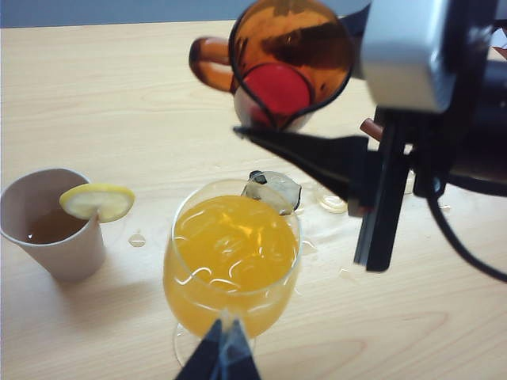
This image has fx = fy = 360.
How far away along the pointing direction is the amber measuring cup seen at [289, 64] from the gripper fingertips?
14.2 centimetres

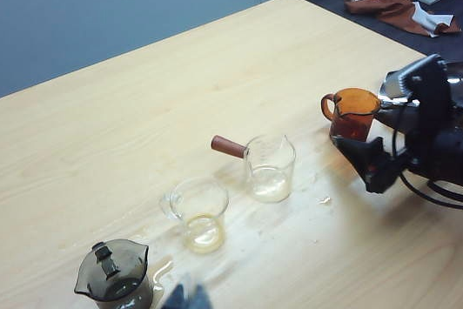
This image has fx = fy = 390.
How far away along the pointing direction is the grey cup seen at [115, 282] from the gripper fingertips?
21.2 centimetres

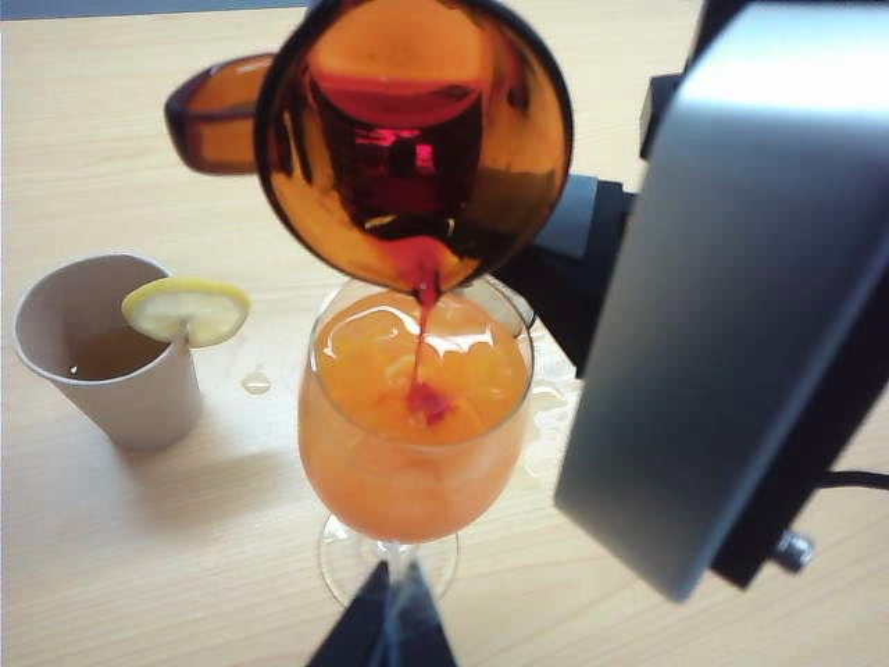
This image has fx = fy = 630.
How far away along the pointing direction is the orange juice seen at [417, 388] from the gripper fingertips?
8.6 centimetres

